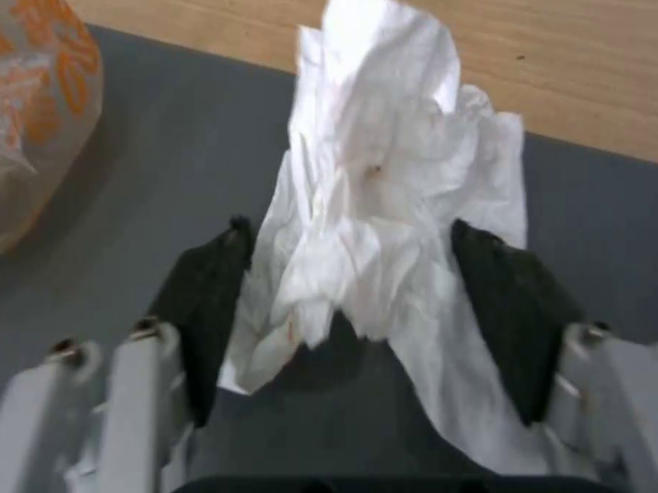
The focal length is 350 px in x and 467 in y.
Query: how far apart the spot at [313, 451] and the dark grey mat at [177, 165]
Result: approximately 91 millimeters
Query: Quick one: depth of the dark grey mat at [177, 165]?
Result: approximately 132 millimeters
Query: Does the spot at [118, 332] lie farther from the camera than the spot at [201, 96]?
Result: no
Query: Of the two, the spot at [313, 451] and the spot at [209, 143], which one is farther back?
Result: the spot at [209, 143]
